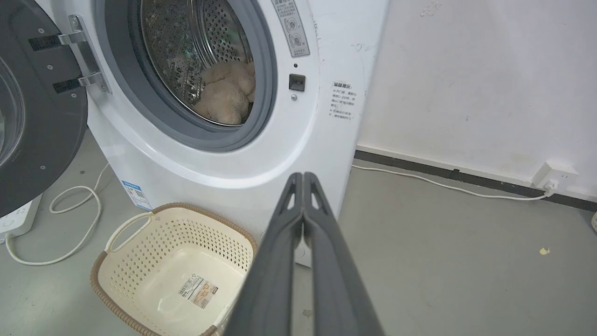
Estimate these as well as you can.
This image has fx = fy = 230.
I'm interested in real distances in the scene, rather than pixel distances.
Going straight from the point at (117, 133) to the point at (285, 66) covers 17 in.
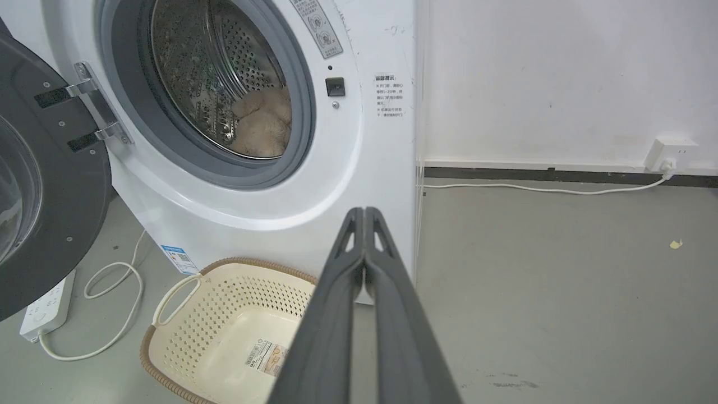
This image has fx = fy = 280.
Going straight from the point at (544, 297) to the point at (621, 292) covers 6 in.
